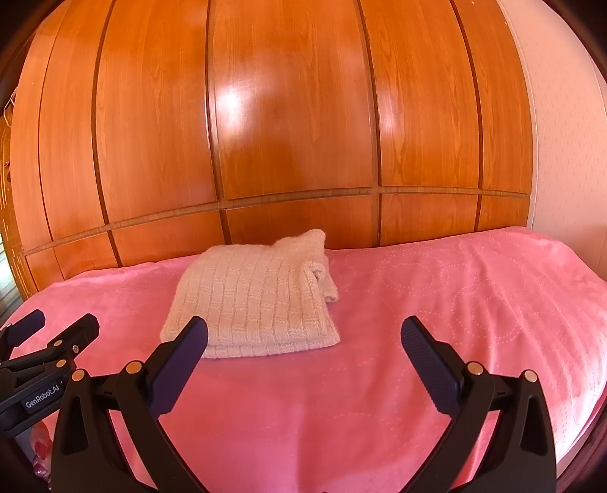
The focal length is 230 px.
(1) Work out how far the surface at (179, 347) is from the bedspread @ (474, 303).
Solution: The distance from the surface at (179, 347) to the bedspread @ (474, 303) is 39.0 centimeters.
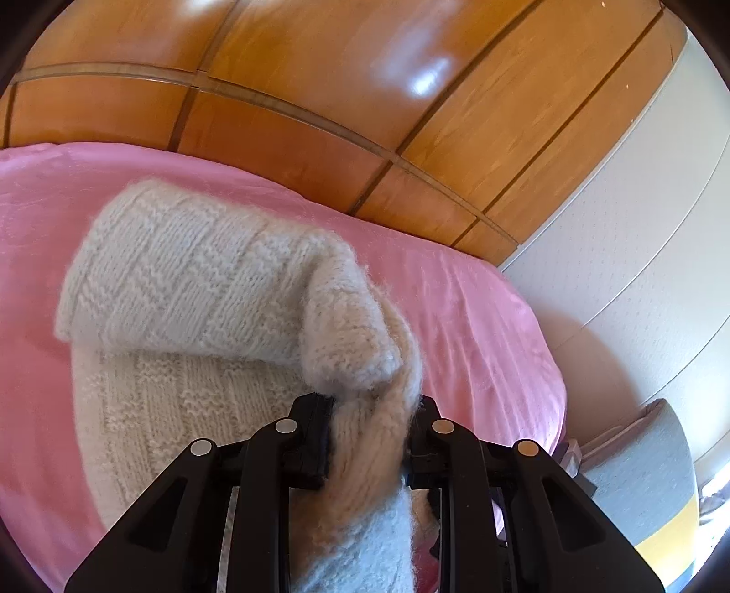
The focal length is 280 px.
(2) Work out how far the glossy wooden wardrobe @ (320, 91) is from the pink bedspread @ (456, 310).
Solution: The distance from the glossy wooden wardrobe @ (320, 91) to the pink bedspread @ (456, 310) is 43.7 centimeters.
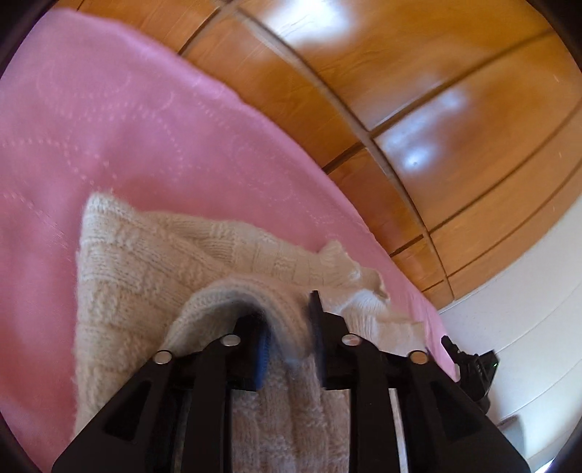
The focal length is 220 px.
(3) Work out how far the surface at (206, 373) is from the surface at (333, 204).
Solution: The distance from the surface at (206, 373) to the surface at (333, 204) is 36.5 centimeters.
